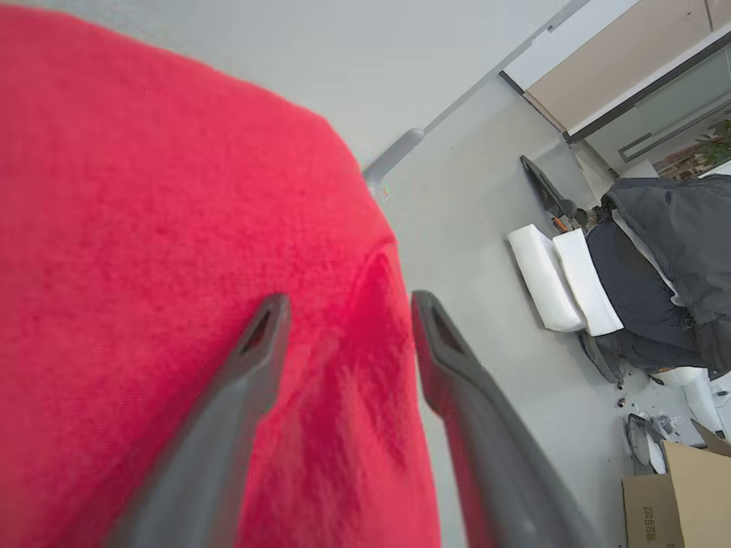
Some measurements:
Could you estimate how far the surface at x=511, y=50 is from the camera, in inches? 24.0 inches
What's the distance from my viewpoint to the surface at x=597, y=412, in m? 1.282 meters
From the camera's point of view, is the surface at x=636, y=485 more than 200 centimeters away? No
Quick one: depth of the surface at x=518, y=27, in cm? 58.2 centimeters
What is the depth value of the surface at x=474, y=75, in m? 0.634 meters
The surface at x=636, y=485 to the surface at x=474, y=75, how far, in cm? 118.7 centimeters
